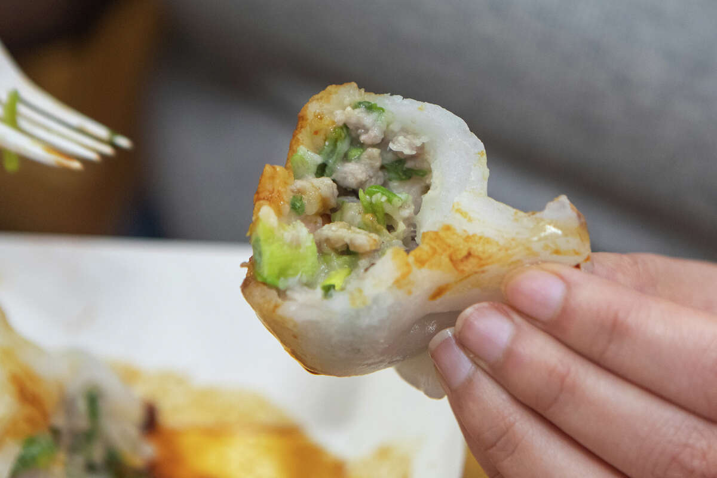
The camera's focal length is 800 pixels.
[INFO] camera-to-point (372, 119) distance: 17.2 centimetres.
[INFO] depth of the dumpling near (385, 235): 16.6 centimetres.
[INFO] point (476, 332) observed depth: 15.9 centimetres.
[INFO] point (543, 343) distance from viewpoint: 16.1 centimetres.
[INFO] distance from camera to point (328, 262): 16.3 centimetres.
